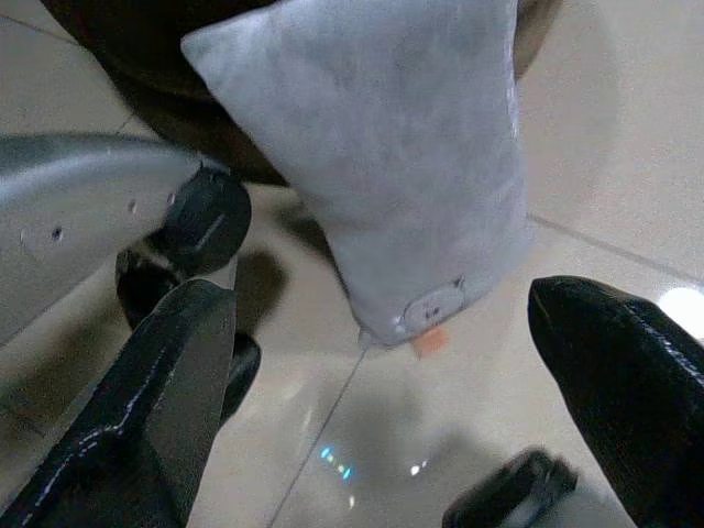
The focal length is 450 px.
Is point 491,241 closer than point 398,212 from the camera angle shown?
No

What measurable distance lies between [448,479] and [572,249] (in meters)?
0.310

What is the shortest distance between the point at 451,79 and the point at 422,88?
0.083 ft

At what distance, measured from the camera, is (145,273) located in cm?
36.6

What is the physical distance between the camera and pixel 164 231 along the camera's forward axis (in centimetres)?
31.9

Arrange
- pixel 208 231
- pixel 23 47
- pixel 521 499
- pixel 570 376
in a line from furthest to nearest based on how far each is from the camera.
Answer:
1. pixel 23 47
2. pixel 208 231
3. pixel 521 499
4. pixel 570 376

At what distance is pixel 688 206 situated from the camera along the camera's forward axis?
1.849ft

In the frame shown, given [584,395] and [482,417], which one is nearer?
[584,395]

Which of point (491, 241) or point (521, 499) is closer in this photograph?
point (521, 499)

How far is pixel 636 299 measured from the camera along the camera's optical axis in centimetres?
7.9

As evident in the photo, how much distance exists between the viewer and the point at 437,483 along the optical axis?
465mm

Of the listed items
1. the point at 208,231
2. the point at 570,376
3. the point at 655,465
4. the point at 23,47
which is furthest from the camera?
the point at 23,47

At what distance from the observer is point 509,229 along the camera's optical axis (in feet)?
1.596

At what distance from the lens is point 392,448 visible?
19.09 inches

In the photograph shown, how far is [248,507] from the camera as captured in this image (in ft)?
1.564

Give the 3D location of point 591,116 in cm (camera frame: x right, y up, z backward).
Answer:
(33.4, 20.4, -62.8)

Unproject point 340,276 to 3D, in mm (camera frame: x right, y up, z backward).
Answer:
(-18, -20, -568)

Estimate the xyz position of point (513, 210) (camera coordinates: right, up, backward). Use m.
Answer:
(0.165, 0.052, -0.465)

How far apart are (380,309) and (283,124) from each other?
233mm

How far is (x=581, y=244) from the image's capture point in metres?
0.554

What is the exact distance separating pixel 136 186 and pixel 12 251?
0.266 ft

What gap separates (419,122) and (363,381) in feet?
1.002

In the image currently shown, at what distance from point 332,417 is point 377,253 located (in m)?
0.210
